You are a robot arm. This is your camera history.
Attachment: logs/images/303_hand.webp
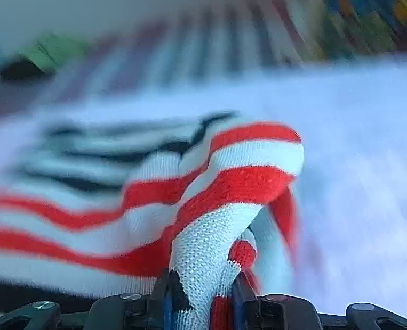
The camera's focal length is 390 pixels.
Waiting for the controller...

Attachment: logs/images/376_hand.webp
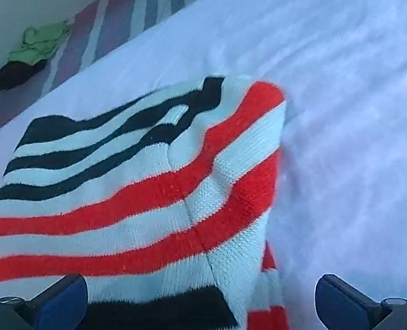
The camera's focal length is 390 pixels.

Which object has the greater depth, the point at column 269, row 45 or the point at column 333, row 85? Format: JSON {"value": "point at column 269, row 45"}
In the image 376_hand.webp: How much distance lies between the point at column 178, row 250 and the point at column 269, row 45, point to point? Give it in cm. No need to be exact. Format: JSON {"value_cm": 18}
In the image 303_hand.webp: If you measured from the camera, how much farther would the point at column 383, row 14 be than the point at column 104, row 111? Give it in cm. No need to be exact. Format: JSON {"value_cm": 52}
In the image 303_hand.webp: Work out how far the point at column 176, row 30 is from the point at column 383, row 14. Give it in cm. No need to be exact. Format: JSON {"value_cm": 86}
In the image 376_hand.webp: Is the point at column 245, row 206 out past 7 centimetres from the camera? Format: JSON {"value": true}
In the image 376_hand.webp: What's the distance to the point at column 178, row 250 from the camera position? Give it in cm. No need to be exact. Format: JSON {"value_cm": 16}
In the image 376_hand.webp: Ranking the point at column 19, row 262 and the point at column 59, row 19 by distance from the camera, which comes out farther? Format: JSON {"value": "point at column 59, row 19"}
